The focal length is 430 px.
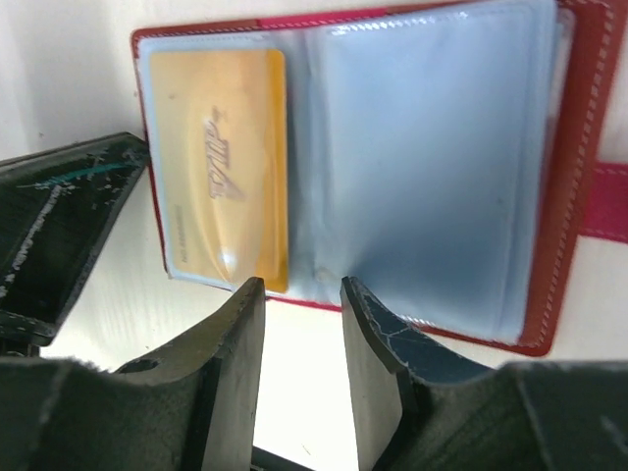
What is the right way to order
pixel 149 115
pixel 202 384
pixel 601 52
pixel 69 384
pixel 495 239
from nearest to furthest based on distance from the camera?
pixel 69 384
pixel 202 384
pixel 601 52
pixel 495 239
pixel 149 115

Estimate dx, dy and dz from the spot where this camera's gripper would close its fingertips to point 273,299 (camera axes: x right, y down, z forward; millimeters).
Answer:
(-13, 10, 30)

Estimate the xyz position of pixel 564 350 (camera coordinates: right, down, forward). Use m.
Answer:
(0.080, 0.037, 0.136)

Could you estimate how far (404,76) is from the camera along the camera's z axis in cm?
12.2

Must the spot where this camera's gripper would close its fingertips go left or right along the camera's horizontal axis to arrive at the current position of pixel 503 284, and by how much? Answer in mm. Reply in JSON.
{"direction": "right", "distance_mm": 62}

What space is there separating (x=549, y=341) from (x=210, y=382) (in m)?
0.115

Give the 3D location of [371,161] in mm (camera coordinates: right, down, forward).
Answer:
(18, -24, 135)

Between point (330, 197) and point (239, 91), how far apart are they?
0.047 m

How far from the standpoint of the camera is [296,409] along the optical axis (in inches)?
7.70

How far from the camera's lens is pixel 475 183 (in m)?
0.124

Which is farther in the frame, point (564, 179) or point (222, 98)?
point (222, 98)

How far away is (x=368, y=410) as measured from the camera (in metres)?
0.088

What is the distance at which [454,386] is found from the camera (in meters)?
0.042

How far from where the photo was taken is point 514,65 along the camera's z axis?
0.110m

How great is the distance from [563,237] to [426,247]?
0.039 meters

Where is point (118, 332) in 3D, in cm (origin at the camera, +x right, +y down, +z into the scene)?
(-11.0, 5.4, 23.5)

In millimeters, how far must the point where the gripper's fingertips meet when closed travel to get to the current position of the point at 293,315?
33

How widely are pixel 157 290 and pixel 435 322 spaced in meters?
0.135

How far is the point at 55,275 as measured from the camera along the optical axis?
16.1 centimetres

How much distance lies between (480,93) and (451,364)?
0.077m

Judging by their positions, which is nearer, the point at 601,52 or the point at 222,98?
the point at 601,52

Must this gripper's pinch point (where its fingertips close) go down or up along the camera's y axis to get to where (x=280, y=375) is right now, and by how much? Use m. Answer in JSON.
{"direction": "down", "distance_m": 0.046}

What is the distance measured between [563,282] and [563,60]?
0.062m

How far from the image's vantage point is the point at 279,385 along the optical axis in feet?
0.640

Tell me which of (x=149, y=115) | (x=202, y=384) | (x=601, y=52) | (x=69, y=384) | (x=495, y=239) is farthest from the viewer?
(x=149, y=115)

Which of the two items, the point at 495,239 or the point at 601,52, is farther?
the point at 495,239

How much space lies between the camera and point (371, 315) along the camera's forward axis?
0.104 metres
